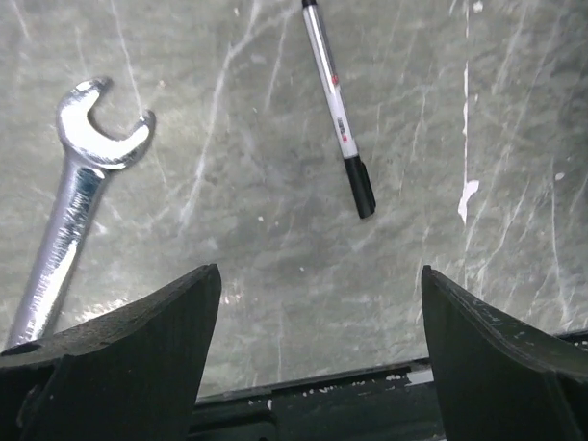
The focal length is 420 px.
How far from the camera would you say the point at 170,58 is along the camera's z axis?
0.828 feet

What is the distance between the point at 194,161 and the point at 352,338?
0.537 feet

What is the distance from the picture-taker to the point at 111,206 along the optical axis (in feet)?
0.852

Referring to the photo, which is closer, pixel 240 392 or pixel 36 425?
pixel 36 425

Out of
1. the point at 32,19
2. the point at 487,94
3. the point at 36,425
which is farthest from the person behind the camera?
the point at 487,94

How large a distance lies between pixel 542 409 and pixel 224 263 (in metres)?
0.236

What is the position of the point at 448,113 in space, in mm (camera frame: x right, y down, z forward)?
(110, -76, 284)

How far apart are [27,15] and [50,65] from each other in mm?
27

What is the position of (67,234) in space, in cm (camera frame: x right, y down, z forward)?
(-13.0, 0.8, 25.5)

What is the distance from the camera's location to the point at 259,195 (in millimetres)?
272

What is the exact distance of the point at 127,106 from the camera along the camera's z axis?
253 millimetres

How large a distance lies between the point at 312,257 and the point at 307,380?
0.091 m

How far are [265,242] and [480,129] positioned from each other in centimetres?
17.4

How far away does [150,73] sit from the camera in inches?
9.93

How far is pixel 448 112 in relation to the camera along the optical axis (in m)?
0.284

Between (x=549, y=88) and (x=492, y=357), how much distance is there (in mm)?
298

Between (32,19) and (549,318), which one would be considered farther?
(549,318)

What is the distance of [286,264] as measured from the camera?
282mm

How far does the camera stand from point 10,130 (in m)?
0.246

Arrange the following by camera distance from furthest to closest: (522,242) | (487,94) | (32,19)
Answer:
(522,242) → (487,94) → (32,19)

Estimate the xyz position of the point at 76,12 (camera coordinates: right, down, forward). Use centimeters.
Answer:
(-11.9, -11.5, 24.2)

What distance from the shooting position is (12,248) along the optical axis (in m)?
0.255

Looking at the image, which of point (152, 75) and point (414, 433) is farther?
point (414, 433)
